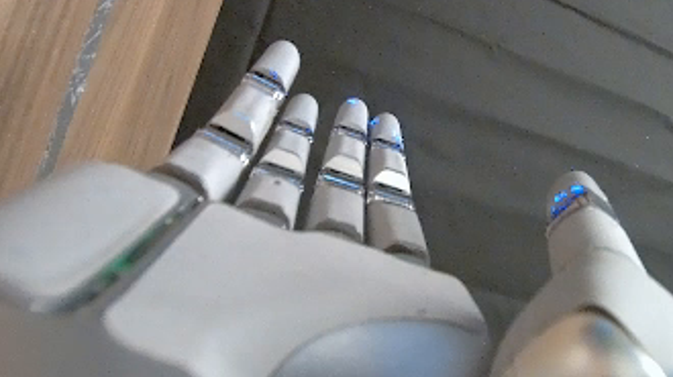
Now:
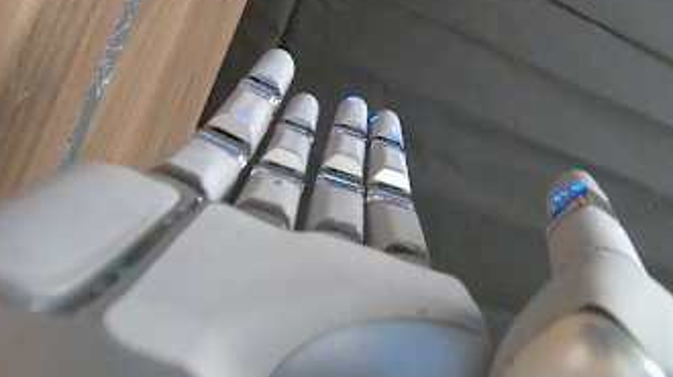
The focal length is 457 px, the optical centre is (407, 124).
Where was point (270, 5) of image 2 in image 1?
[246, 3]
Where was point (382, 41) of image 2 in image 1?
[359, 35]
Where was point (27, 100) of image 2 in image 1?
[1, 113]
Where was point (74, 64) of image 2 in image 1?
[46, 75]
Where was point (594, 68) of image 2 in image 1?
[569, 52]
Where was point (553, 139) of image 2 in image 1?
[531, 123]
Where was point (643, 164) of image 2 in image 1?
[619, 143]
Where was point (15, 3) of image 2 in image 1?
out of view
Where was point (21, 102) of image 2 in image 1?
out of view
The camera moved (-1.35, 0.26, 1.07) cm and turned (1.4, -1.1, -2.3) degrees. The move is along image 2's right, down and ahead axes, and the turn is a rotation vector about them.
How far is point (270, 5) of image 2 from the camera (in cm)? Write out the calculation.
Match in image 1: (246, 3)
Lens distortion: small, but non-square pixels can throw off triangulation
Estimated depth ≈ 52.9 cm
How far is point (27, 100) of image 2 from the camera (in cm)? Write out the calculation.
Match in image 1: (1, 113)
Lens distortion: small
Corrected for the turn = (1, 113) rotated by (-1.4, 1.1, 2.3) degrees = (17, 108)
Parallax in x = 17 - 27 = -10 px
Pixels from centre = 17 - 407 = -390 px
Depth = (focal length * move right - pixels from centre * move ahead) / parallax = (457 * (-1.35) - (-390) * 1.07) / (-10) = (-616.95 - (-417.3)) / (-10) = -199.65 / (-10) = 20.0 cm
